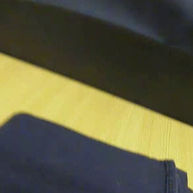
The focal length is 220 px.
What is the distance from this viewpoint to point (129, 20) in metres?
0.34

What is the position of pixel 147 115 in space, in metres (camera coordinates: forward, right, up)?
(0.443, 0.109, -0.047)

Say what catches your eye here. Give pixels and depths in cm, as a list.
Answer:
- black cloth wall (186,52): 33.3 cm

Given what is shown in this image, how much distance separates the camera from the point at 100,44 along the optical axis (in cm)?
38.7

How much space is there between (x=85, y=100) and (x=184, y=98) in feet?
0.66

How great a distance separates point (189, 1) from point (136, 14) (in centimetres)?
8.8

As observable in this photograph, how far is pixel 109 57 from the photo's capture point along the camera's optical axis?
0.40 m

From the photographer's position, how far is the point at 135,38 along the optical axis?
1.166 ft

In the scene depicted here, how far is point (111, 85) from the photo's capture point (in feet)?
1.44

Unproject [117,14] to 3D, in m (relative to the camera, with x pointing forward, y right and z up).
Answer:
(0.342, 0.024, 0.158)

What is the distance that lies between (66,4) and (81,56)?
0.407 ft

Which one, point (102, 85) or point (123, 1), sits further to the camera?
point (102, 85)

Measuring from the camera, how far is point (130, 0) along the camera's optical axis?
0.32 m

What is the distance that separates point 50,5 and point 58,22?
44 millimetres

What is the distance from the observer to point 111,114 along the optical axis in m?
0.43

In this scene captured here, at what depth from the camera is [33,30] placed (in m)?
0.42
